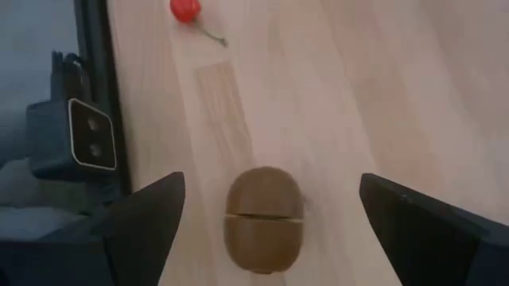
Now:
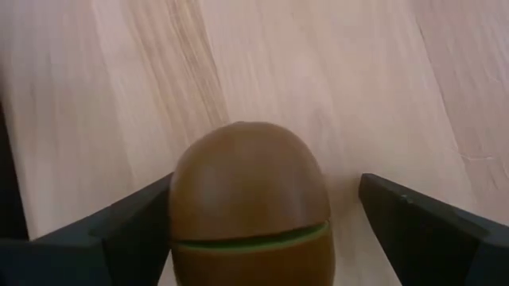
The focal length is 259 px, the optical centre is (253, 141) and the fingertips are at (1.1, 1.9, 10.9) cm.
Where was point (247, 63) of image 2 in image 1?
[267, 135]
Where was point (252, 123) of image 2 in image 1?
[269, 168]
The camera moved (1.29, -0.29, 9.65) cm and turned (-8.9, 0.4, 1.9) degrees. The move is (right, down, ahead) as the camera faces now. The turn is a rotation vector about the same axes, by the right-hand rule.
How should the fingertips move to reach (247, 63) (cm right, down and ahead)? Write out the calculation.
Match in image 1: (267, 135)
Lens distortion: small
Without the rotation = (267, 135) rotated by (8.9, -0.4, -1.9) degrees = (265, 94)
Parallax in y = 94 - 63 = 31 px
Pixels from centre = 94 - 141 = -47 px
Depth = (focal length * move down - pixels from centre * move ahead) / parallax = (259 * (-0.29) - (-47) * 9.65) / 31 = (-75.11 - (-453.55)) / 31 = 378.44 / 31 = 12.2 cm
Right of the camera = (x - centre x) * depth / focal length = (247 - 253) * 12.2 / 259 = -0.3 cm
Down from the camera = (y - centre y) * depth / focal length = (63 - 141) * 12.2 / 259 = -3.7 cm
From the fingertips = (right, down, depth) - fingertips = (-0.3, -3.7, 12.2) - (1.1, 1.9, 10.9) = (-1.4, -5.6, 1.3) cm
Would closing now pinch that exact spot? no
